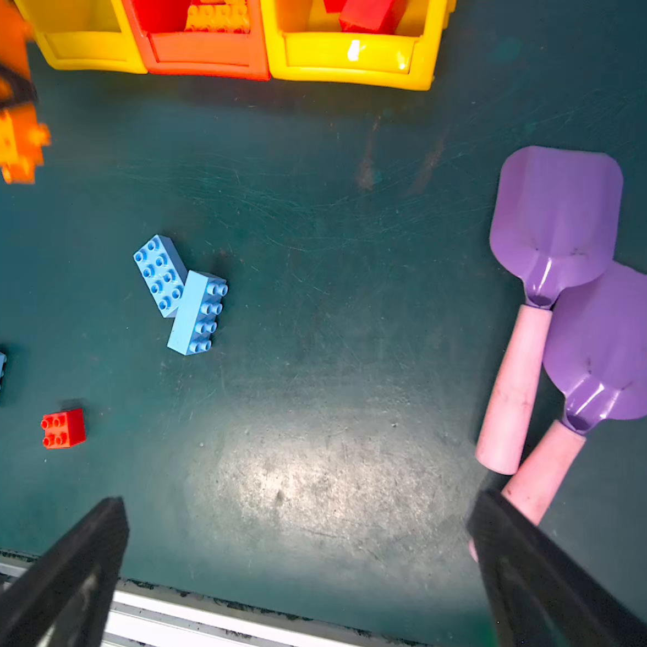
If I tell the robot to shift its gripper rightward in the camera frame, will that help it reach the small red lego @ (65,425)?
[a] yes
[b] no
b
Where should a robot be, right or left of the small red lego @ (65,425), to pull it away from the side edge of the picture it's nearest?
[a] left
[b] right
b
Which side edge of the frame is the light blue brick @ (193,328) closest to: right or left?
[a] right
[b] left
b
